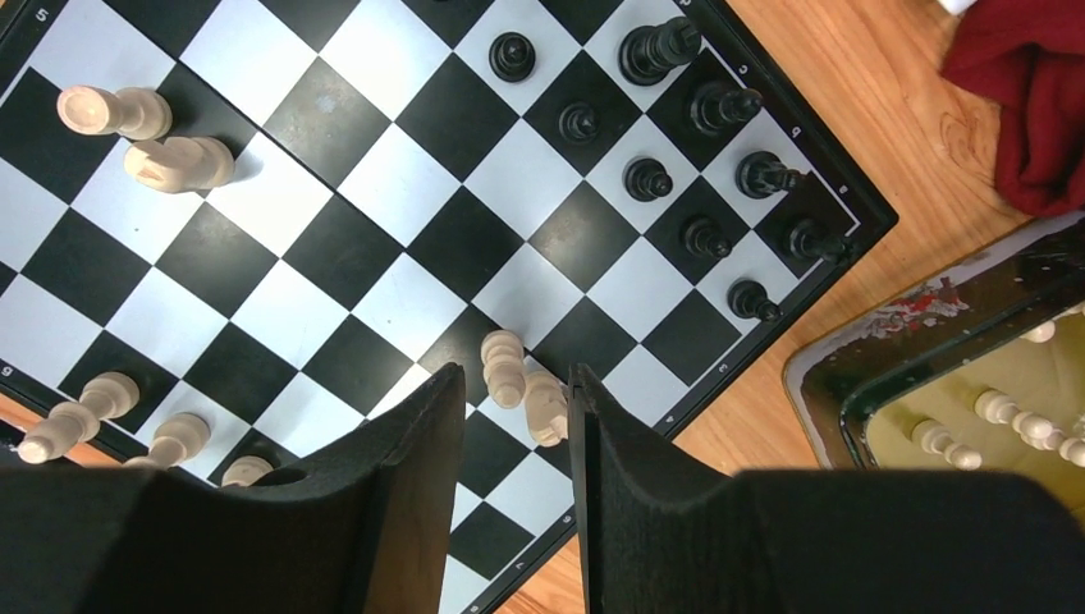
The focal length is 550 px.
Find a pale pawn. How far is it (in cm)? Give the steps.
Location: (106, 402)
Endpoints: (64, 402), (90, 438)
Span in the image = sqrt((90 - 64)^2 + (438 - 402)^2) = 44 px
Physical span: about 1.5 cm
Depth = focal length * physical span / span in the image = 550 * 1.5 / 44 = 18.8 cm
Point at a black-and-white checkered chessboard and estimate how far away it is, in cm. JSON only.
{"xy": [412, 227], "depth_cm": 20.1}
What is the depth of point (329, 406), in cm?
21.8
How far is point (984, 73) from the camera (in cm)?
21.5
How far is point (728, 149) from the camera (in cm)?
20.5
